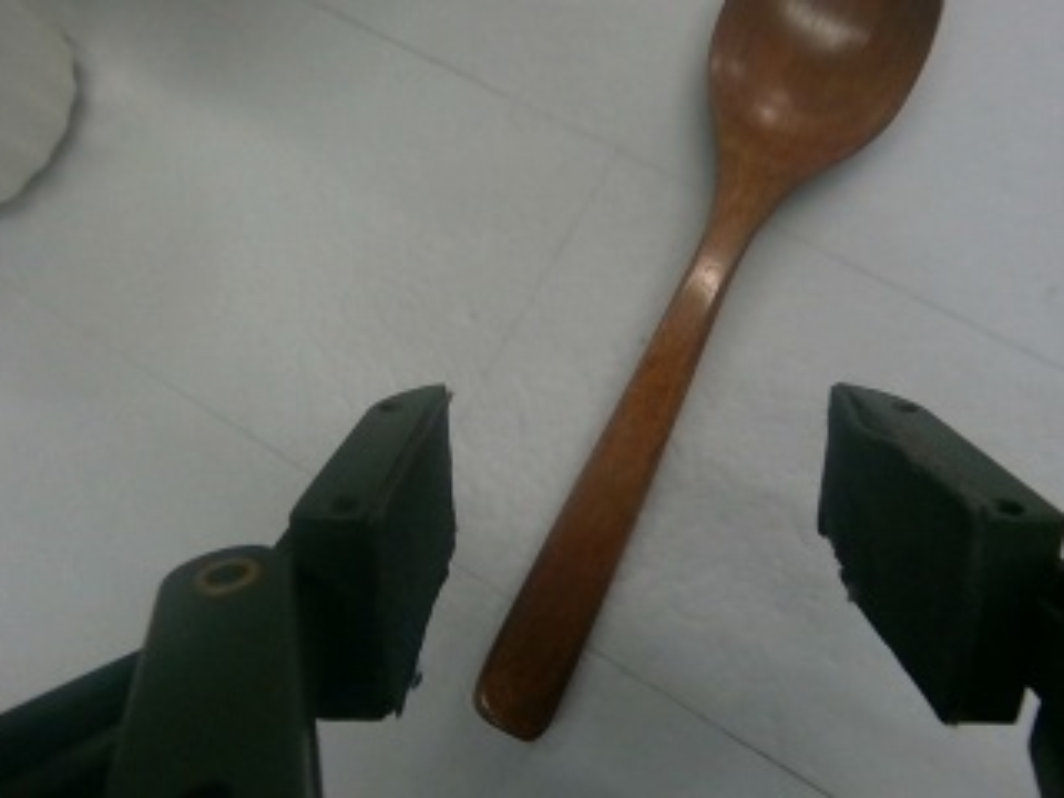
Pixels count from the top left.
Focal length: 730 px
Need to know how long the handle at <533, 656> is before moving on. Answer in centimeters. Around 11.1 cm long.
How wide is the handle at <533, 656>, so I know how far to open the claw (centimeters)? It measures about 1.3 cm.
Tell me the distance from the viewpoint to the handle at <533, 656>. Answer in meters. I'd say 0.138 m.
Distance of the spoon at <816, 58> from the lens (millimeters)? 141 mm or so.
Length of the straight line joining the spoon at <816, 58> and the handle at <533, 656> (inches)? Looks like 5.1 in.
